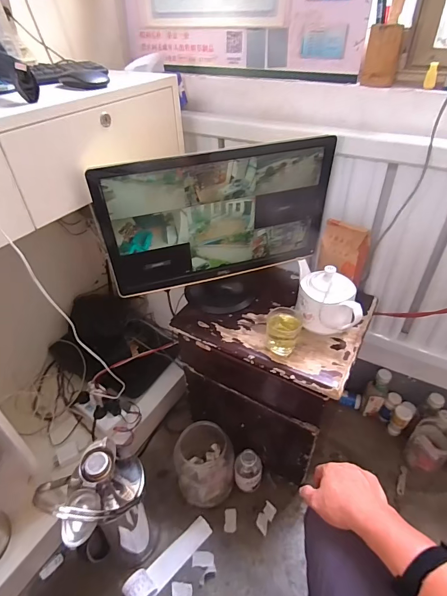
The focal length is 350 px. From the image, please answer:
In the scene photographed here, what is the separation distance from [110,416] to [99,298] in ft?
1.269

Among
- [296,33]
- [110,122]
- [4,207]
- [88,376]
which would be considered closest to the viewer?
[4,207]

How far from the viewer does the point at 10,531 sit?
0.869m

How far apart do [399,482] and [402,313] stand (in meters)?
0.501

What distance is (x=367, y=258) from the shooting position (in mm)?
827

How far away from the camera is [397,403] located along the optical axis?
109.3 cm

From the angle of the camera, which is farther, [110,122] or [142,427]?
[142,427]

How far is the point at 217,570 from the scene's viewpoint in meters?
0.866

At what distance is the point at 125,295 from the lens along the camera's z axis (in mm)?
781

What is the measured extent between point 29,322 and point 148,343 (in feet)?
1.216

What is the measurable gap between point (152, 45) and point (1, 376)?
1015mm

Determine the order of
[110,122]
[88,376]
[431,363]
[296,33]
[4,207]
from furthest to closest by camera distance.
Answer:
[88,376] > [431,363] > [296,33] > [110,122] > [4,207]

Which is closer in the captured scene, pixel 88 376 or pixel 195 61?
pixel 195 61

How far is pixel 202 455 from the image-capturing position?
105.8 centimetres

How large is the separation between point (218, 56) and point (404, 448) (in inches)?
47.57

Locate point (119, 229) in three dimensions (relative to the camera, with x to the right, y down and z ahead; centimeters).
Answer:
(-20.2, -13.3, 69.0)

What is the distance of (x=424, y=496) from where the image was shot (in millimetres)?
939

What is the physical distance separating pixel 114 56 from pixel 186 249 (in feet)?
1.976

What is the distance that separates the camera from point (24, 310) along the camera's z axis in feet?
3.508

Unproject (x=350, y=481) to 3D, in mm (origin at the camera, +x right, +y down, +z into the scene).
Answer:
(183, 265, 509)

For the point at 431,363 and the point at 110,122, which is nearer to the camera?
the point at 110,122

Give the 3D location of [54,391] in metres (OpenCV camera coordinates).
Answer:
(-0.554, 0.307, 1.166)

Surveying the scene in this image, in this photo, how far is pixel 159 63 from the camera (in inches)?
32.87
